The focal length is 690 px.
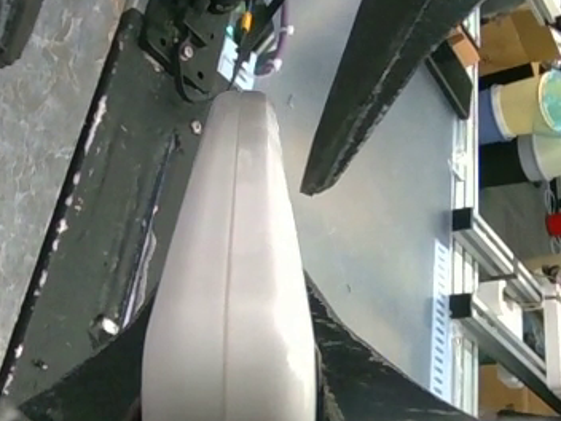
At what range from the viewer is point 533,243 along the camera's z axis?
3.690 m

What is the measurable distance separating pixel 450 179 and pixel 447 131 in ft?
0.226

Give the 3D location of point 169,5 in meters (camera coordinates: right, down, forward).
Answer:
(-0.080, -0.148, 0.487)

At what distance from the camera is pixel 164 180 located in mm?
463

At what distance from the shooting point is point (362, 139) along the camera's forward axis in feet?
0.543

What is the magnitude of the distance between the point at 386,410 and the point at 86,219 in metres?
0.353

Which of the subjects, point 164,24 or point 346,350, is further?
point 164,24

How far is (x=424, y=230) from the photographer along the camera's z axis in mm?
793

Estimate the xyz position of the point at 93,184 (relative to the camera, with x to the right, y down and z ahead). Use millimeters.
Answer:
(-115, -16, 414)

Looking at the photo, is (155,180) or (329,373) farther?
(155,180)

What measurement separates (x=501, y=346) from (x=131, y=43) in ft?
1.989

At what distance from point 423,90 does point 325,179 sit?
728 mm

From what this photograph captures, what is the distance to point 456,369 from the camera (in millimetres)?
795

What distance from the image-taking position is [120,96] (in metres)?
0.445

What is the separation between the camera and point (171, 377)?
0.076 metres

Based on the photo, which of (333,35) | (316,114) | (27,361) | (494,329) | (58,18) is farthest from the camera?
(494,329)

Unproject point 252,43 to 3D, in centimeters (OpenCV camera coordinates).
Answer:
(-2.4, -14.0, 57.0)

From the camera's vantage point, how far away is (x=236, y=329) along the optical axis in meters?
0.079

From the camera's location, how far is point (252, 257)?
9.0cm

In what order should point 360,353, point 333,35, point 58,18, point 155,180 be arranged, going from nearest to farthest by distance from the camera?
point 360,353, point 58,18, point 155,180, point 333,35

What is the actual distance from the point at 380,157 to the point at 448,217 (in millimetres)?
171

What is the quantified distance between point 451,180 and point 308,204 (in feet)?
1.152

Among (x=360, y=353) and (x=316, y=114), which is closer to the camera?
(x=360, y=353)
